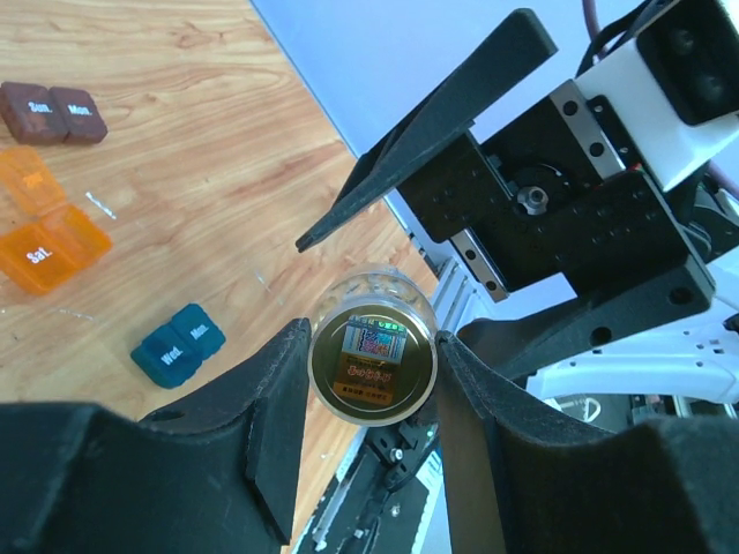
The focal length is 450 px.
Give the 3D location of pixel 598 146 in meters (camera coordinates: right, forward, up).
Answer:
(0.089, 0.179, 0.054)

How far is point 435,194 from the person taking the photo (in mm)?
219

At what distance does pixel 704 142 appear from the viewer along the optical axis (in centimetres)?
16.4

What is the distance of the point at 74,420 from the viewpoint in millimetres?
39

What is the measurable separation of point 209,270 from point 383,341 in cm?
29.4

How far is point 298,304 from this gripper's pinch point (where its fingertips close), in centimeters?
31.4

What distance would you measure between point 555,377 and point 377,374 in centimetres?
33.7

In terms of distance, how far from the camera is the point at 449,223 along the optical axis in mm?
223

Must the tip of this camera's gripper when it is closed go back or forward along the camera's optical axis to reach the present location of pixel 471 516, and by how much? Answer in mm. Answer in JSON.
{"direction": "back", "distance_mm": 56}

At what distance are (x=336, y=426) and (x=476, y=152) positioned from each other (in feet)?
1.027

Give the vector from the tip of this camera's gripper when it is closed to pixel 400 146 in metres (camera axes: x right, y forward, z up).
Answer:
(0.010, 0.025, 0.071)

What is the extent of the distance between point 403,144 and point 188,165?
309 millimetres

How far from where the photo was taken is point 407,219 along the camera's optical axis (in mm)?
738

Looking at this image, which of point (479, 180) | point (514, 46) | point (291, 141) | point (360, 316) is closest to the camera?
point (360, 316)

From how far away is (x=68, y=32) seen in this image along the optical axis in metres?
0.373

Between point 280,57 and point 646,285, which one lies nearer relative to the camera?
point 646,285

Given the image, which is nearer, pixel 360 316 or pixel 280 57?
pixel 360 316

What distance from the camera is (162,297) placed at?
34.6cm

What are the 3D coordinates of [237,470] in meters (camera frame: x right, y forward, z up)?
(-0.022, 0.070, -0.030)

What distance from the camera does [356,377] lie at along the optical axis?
13.5 centimetres

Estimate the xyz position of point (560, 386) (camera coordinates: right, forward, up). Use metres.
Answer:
(0.173, 0.423, -0.099)

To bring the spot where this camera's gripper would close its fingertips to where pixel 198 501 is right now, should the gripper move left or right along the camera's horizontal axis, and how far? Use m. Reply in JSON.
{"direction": "left", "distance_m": 0.023}

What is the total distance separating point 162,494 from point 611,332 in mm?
177

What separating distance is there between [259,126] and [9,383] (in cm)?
36.2

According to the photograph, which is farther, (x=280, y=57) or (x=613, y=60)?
(x=280, y=57)

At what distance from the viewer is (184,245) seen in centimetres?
37.9

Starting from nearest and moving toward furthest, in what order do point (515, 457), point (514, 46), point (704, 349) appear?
1. point (515, 457)
2. point (514, 46)
3. point (704, 349)
